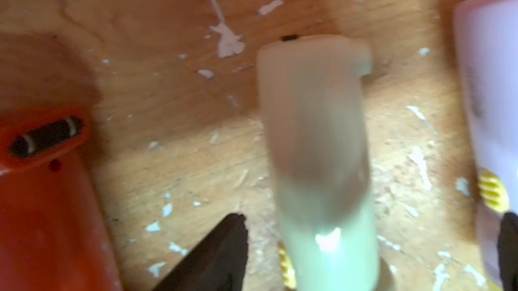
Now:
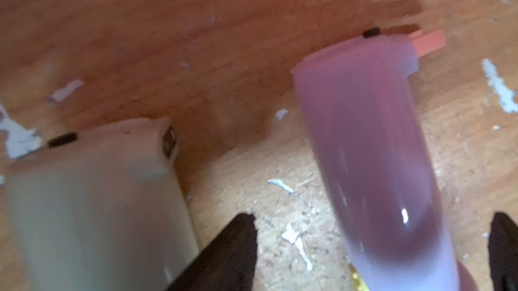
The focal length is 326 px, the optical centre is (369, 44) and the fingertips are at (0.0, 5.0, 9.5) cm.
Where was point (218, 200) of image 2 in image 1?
[367, 117]
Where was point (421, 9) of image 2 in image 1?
out of view
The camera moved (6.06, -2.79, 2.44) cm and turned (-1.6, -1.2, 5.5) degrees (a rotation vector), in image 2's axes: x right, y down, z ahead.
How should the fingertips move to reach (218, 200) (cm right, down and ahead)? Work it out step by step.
Same point in image 1: (367, 117)
Lens distortion: small
Corrected for the turn = (367, 117) rotated by (1.6, 1.2, -5.5) degrees = (380, 107)
Shift in x = 380 - 218 = 162 px
Pixels from centre = 380 - 369 = 11 px
Depth = (focal length * move right - pixels from centre * move ahead) / shift = (326 * 6.06 - 11 * 2.44) / 162 = (1975.56 - 26.84) / 162 = 1948.72 / 162 = 12.0 cm
Right of the camera: about -5.6 cm
Down from the camera: about 5.4 cm
Offset = (right, down, depth) - fingertips = (-5.6, 5.4, 12.0) - (0.0, 5.0, 9.5) = (-5.6, 0.4, 2.5) cm
Is that point where the fingertips would close? no
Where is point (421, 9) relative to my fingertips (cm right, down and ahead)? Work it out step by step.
Same point in image 1: out of view, so can't triangulate
Depth: about 12.9 cm
Right of the camera = (x - centre x) * depth / focal length = (421 - 369) * 12.9 / 326 = 2.1 cm
Down from the camera = (y - centre y) * depth / focal length = (9 - 44) * 12.9 / 326 = -1.4 cm
Offset = (right, down, depth) - fingertips = (2.1, -1.4, 12.9) - (0.0, 5.0, 9.5) = (2.1, -6.4, 3.4) cm
Is that point where the fingertips would close? no
